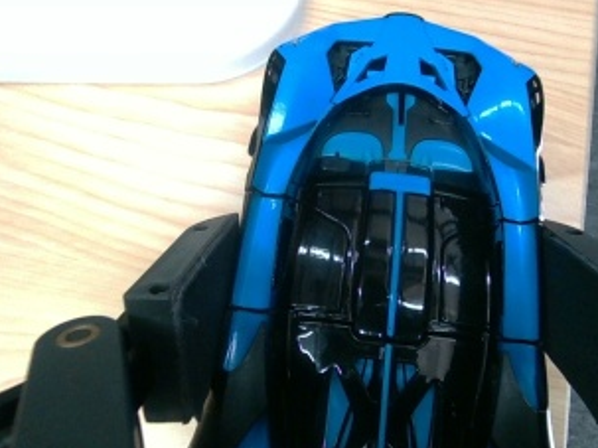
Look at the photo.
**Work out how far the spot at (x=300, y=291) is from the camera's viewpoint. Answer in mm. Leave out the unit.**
84

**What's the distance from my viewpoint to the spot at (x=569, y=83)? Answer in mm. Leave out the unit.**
159

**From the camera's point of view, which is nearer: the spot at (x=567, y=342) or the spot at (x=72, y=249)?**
spot at (x=567, y=342)

